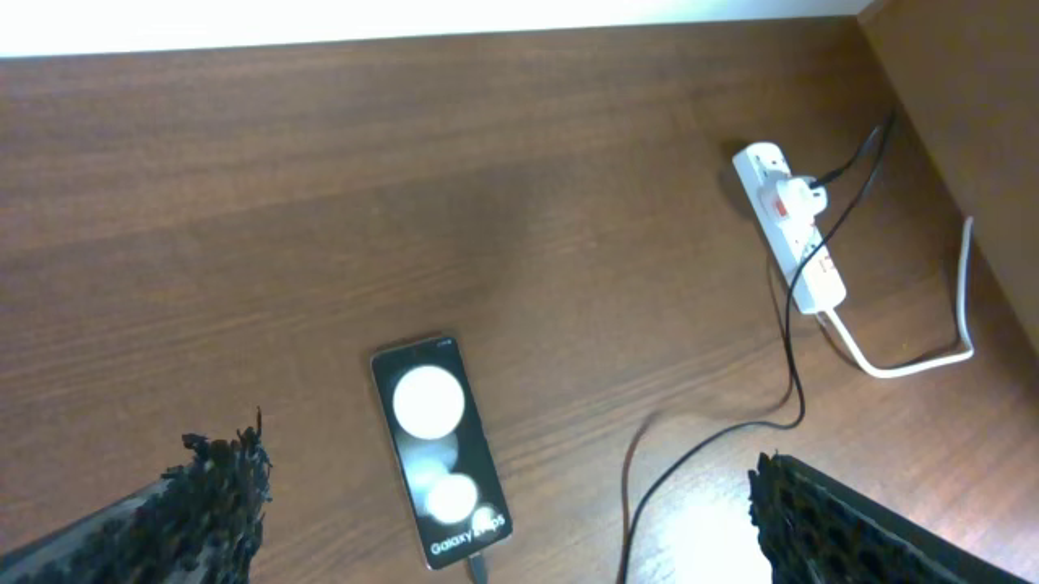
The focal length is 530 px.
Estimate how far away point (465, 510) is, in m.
0.400
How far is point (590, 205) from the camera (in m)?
0.534
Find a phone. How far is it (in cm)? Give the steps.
Location: (460, 510)
Opposite edges: (399, 462), (485, 438)
Apparent span = sqrt((485 - 399)**2 + (462 - 438)**2) = 89 px
Real span ~ 6.8 cm
Depth = focal length * real span / apparent span = 530 * 6.8 / 89 = 40.5 cm
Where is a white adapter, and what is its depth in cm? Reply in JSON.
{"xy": [788, 203], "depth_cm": 56.7}
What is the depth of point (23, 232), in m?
0.351
